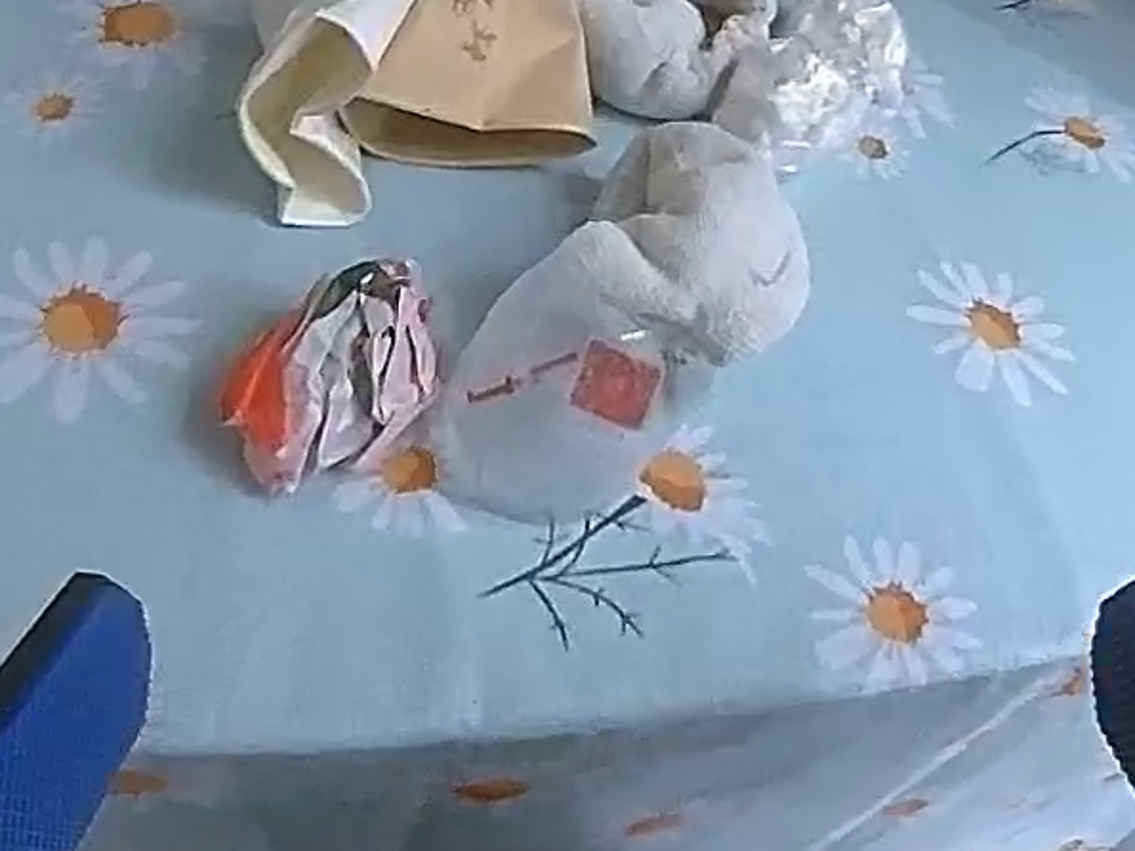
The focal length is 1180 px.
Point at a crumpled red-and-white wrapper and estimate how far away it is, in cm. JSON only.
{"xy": [340, 390], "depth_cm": 28.7}
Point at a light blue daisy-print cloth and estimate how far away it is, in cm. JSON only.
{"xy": [1006, 435], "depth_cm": 38.2}
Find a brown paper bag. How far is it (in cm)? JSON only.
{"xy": [479, 54], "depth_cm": 36.5}
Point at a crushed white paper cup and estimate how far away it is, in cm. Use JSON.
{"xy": [308, 75], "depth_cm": 31.8}
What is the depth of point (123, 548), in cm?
27.1
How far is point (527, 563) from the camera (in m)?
0.303
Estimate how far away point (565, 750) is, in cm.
28.9
